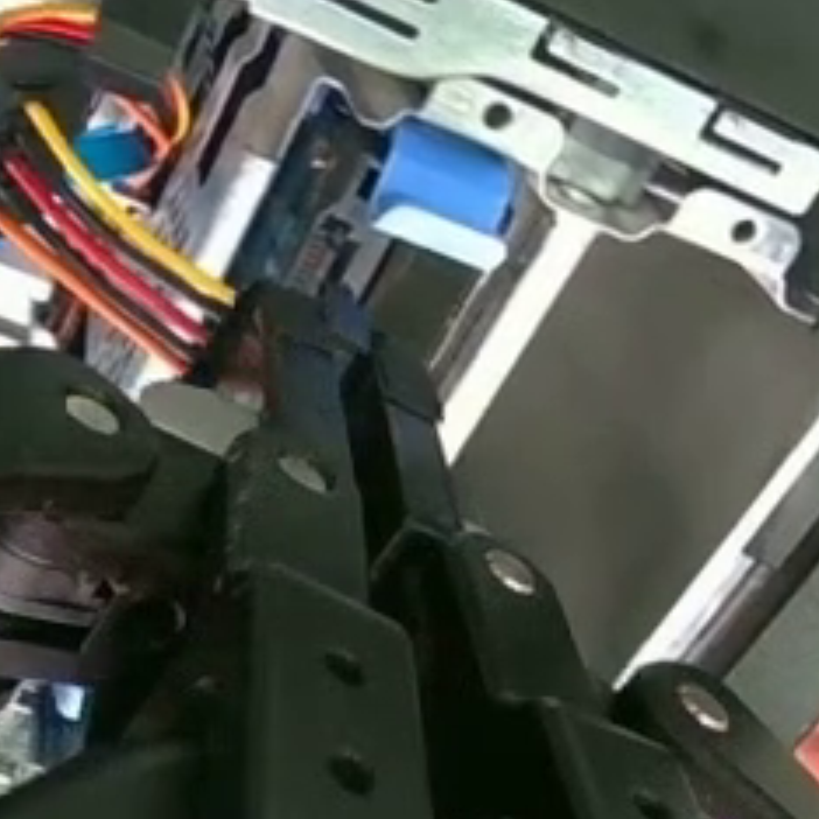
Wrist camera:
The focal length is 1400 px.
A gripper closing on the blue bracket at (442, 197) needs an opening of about 0.7 inches.
